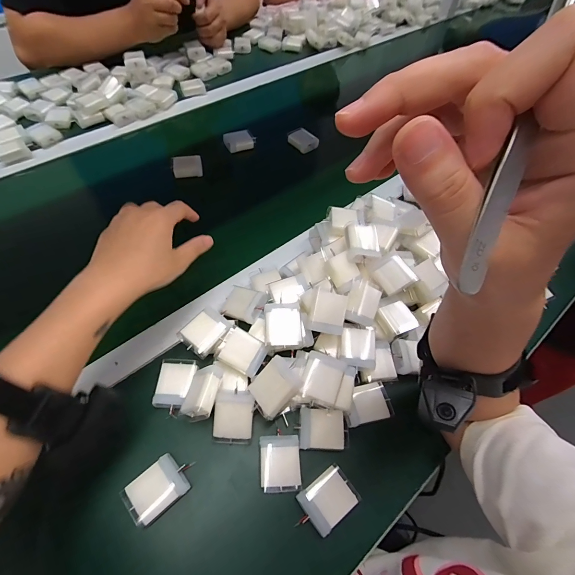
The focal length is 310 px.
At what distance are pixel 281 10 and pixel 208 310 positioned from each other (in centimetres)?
90.9

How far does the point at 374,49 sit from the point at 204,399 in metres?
1.051

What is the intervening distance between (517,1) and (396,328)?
146.6 centimetres

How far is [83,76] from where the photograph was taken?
685 mm

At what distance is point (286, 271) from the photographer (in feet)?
1.404

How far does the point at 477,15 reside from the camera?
115.1cm

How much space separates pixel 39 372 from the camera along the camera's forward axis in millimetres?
205

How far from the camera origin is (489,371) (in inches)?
8.77

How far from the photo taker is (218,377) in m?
0.317

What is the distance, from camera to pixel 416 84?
11.3 centimetres

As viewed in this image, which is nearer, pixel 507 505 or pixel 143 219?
pixel 507 505

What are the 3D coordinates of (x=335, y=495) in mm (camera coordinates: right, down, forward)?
(46, 205, 291)

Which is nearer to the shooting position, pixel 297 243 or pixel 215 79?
pixel 297 243

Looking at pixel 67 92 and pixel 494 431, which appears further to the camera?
pixel 67 92

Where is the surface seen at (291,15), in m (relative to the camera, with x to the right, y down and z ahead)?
(0.006, -0.699, 0.844)

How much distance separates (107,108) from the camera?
62.0cm

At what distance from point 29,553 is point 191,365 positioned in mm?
192

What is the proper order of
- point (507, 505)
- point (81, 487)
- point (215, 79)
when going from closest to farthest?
point (507, 505) → point (81, 487) → point (215, 79)

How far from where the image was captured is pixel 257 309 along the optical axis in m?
0.383

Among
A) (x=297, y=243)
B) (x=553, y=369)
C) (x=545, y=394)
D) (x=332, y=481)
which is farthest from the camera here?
(x=545, y=394)

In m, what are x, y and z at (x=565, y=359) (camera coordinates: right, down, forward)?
(0.744, 0.199, 0.837)

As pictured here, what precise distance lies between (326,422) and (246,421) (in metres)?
0.085

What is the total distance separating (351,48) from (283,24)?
0.191 metres
